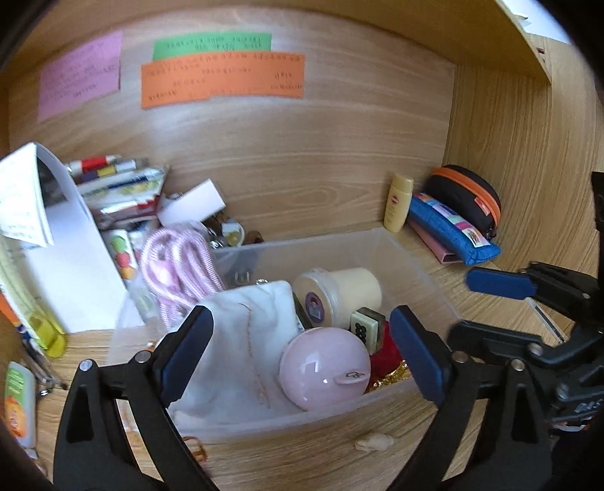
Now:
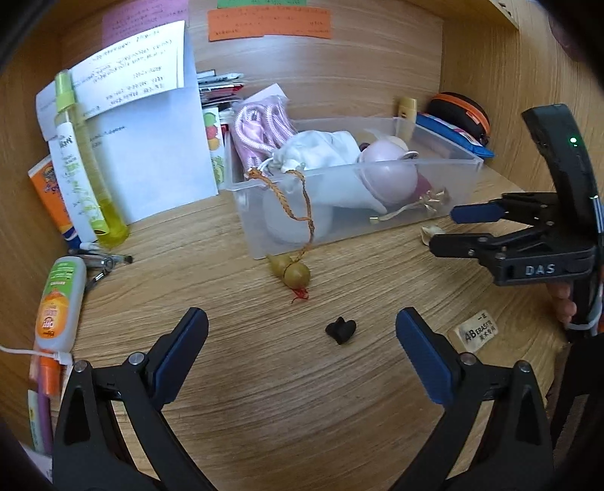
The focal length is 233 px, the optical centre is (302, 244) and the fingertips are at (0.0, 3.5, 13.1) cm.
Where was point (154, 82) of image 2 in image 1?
[29, 229]
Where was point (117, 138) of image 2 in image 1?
[37, 254]
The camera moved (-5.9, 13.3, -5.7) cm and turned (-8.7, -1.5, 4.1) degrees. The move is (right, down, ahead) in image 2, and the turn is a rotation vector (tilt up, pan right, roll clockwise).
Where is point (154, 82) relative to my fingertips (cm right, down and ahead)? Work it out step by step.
In image 1: (29, 229)
Lens distortion: too large to triangulate
Depth by eye ≈ 13.3 cm
Right of the camera ≈ -12.8 cm
Down from the camera ≈ -14.0 cm
Offset = (right, down, depth) - fingertips = (-12.8, -14.0, 13.3) - (0.0, 3.5, 13.1) = (-12.8, -17.5, 0.2) cm
Between the fingers? no
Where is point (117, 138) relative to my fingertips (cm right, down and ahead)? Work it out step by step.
In image 1: (37, 254)
Lens distortion: too large to triangulate
Depth by eye ≈ 17.8 cm
Right of the camera ≈ -20.8 cm
Down from the camera ≈ -11.9 cm
Offset = (right, down, depth) - fingertips = (-20.8, -11.9, 17.8) - (0.0, 3.5, 13.1) = (-20.8, -15.4, 4.7) cm
Between the fingers? no
